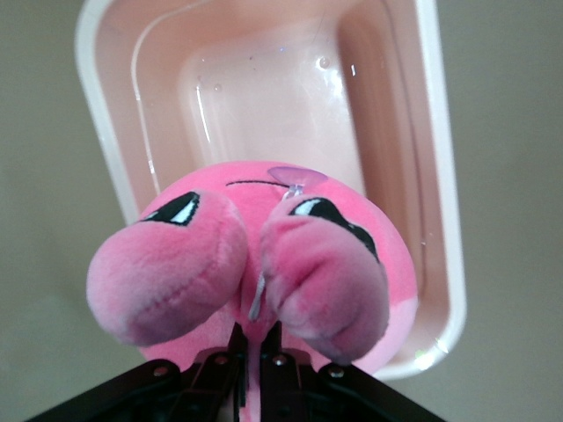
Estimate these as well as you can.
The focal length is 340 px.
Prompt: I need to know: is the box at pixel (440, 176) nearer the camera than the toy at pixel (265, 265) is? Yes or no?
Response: no

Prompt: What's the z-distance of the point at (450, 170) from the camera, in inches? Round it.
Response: 10 in

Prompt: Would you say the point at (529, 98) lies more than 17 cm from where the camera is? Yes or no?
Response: yes

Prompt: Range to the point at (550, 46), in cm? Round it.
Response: 34 cm

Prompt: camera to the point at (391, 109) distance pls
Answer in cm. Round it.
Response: 34 cm

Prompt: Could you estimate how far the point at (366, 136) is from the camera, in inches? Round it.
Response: 14 in

